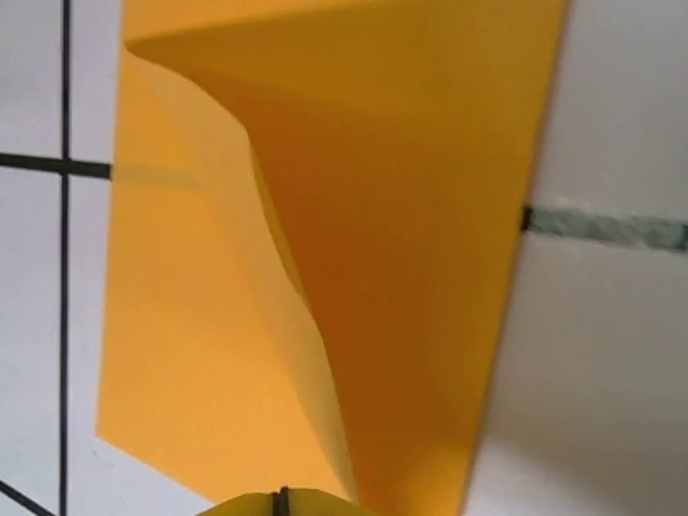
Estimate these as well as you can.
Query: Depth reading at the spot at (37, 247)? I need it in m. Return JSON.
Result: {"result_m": 0.170}
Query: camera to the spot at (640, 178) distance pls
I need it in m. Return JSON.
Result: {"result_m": 0.095}
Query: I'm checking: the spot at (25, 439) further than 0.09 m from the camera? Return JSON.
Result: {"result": true}
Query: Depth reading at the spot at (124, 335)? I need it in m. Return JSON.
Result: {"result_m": 0.154}
